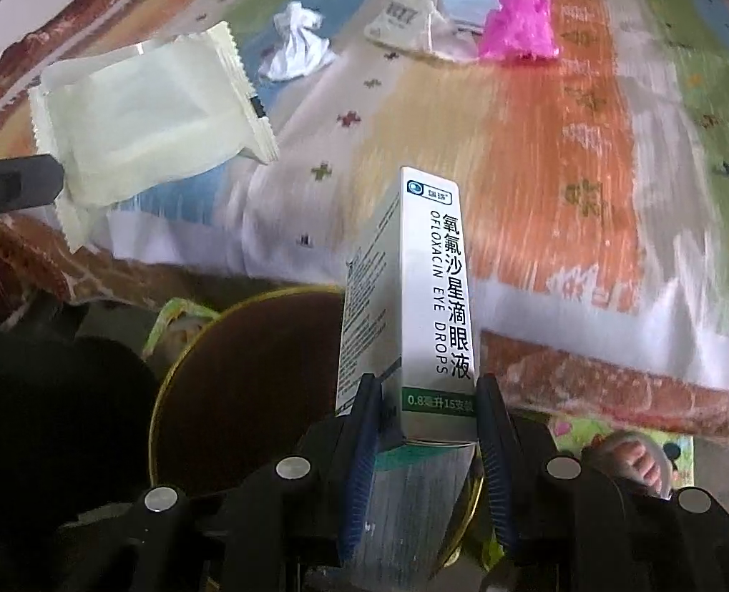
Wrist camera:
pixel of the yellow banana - No yellow banana in view
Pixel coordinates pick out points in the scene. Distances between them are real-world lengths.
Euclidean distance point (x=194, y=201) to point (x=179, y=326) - 323 mm
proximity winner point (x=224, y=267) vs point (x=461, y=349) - Point (x=461, y=349)
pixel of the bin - (x=215, y=372)
